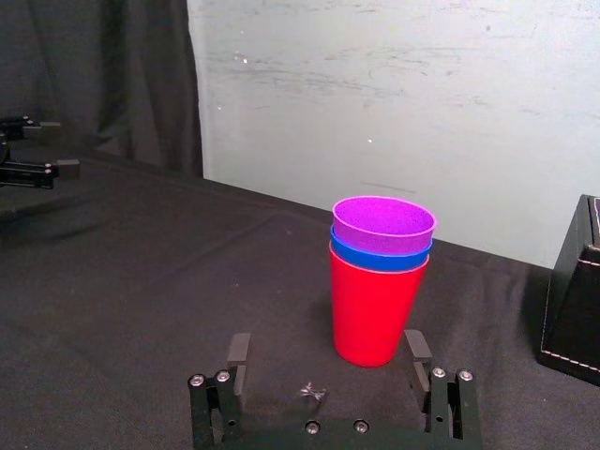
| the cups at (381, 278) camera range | 21.2 centimeters |
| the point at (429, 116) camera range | 67.2 centimeters |
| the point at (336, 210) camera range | 23.2 centimeters |
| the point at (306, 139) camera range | 81.9 centimeters |
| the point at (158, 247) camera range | 39.7 centimeters |
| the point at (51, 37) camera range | 70.4 centimeters |
